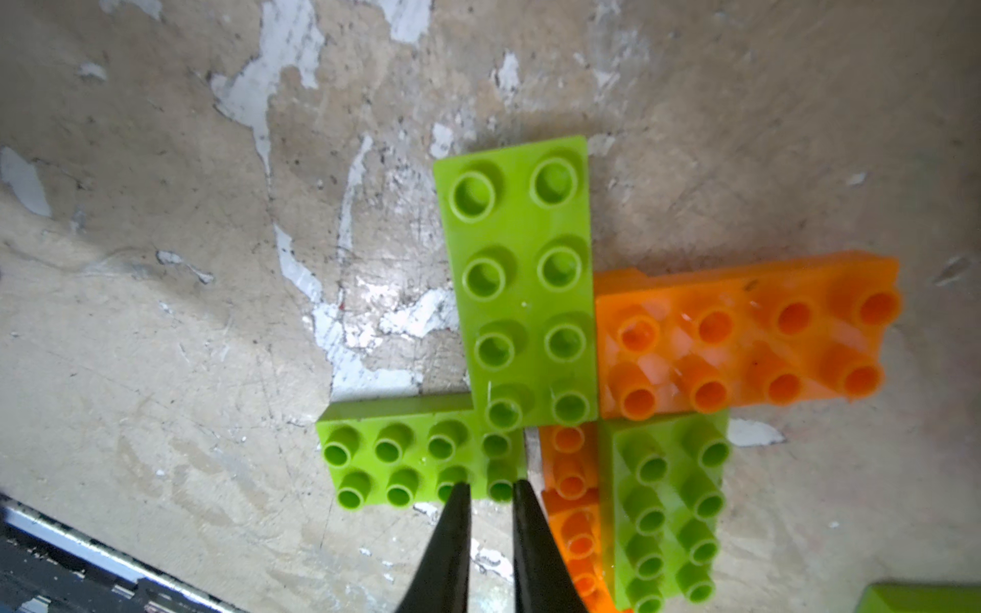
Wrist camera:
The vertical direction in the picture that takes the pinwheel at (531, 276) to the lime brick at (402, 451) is down.
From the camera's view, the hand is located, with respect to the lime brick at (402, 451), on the right.
